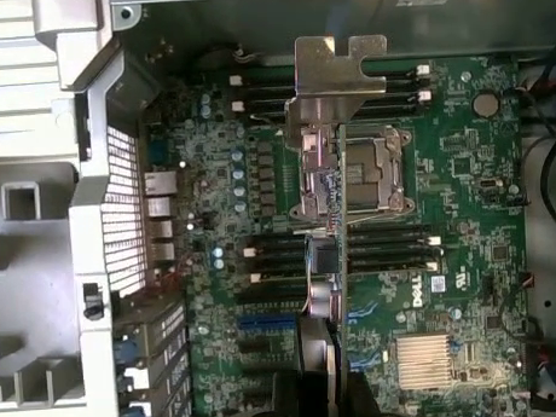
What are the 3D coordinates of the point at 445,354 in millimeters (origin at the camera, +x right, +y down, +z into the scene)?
(138, 121, 383)

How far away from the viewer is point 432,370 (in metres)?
0.383

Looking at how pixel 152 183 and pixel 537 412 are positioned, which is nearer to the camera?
pixel 152 183

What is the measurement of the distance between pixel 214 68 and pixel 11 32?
18.3cm

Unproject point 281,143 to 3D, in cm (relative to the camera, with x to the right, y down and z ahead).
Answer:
(0.3, -5.2, 39.0)

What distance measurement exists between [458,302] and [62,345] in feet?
1.121

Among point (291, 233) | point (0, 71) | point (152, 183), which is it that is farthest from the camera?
point (0, 71)

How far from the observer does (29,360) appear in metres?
0.409

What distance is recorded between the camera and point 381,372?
38.9cm

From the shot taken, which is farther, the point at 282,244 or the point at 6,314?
the point at 6,314

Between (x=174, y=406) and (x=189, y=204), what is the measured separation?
0.155 meters

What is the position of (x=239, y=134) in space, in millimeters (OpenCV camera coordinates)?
(-30, -58, 388)

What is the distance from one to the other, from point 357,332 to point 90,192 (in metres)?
0.241

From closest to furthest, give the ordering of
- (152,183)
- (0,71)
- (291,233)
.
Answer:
(152,183), (291,233), (0,71)

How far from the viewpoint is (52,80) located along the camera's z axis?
16.31 inches

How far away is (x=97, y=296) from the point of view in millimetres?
245

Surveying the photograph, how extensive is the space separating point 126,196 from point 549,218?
33.9 cm

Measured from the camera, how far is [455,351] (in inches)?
15.30

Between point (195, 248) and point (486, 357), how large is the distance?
25.9 centimetres

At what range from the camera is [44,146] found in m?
0.414

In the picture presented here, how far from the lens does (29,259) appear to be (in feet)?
1.346

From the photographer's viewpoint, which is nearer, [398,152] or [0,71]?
[398,152]

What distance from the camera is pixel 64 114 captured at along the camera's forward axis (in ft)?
0.858
